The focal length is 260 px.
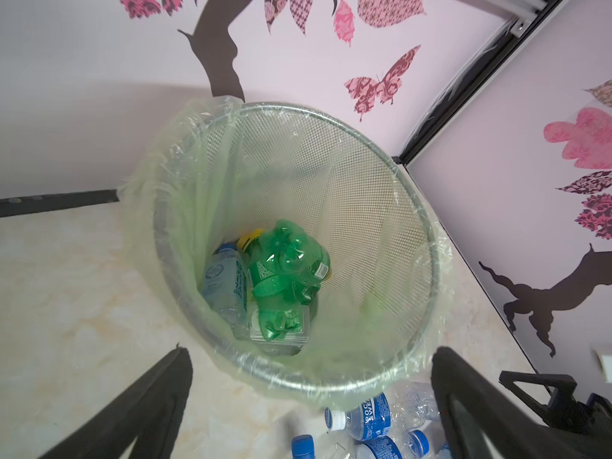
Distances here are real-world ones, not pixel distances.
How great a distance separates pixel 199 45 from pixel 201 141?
210 millimetres

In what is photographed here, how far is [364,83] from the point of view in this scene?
543 mm

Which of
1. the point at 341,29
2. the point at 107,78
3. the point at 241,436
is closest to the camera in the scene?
the point at 107,78

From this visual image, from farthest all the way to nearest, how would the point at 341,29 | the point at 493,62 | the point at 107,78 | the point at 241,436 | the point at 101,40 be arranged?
1. the point at 493,62
2. the point at 341,29
3. the point at 241,436
4. the point at 107,78
5. the point at 101,40

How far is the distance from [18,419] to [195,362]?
7.23 inches

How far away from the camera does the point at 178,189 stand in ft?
0.662

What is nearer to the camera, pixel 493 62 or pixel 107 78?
pixel 107 78

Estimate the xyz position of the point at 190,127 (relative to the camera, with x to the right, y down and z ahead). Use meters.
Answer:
(-0.095, -0.079, 0.211)

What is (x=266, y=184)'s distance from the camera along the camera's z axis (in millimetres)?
357

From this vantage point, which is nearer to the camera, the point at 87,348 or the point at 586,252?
the point at 87,348

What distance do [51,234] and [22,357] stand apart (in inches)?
6.24

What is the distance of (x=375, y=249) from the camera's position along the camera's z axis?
13.35 inches

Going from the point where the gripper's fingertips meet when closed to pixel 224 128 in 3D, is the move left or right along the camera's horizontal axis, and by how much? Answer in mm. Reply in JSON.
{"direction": "left", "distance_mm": 79}

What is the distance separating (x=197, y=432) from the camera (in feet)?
1.160

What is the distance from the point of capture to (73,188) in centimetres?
43.9

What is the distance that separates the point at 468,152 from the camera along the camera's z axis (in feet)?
2.314

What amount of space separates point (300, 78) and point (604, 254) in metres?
0.705

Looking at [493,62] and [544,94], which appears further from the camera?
[493,62]

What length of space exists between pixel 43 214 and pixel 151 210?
1.241 ft

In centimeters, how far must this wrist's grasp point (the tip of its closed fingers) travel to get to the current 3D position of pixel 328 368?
9.4

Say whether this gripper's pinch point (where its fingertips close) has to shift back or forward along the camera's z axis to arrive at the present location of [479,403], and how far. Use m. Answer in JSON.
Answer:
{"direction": "back", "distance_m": 0.024}

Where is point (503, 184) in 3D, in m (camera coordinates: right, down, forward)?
(0.511, -0.109, 0.654)

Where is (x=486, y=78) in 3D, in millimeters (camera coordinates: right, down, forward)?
(455, -355, 627)

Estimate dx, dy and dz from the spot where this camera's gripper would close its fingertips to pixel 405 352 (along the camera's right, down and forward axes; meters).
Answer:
(0.074, 0.039, 0.099)

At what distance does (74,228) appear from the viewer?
0.406 meters

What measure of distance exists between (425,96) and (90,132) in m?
0.738

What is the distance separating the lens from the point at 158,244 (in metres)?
0.164
